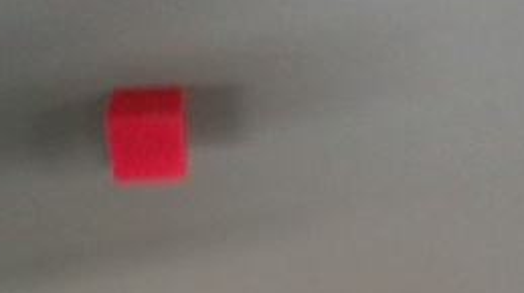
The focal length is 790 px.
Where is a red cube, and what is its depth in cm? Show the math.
Position in the image: (144, 116)
Opposite edges: (144, 90), (148, 181)
Apparent size = sqrt((148 - 144)^2 + (181 - 90)^2) = 91 px
Actual size ≈ 4.5 cm
Depth = focal length * actual size / apparent size = 790 * 4.5 / 91 = 39.1 cm
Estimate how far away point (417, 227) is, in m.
0.45
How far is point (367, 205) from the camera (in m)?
0.44
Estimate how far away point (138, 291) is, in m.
0.45
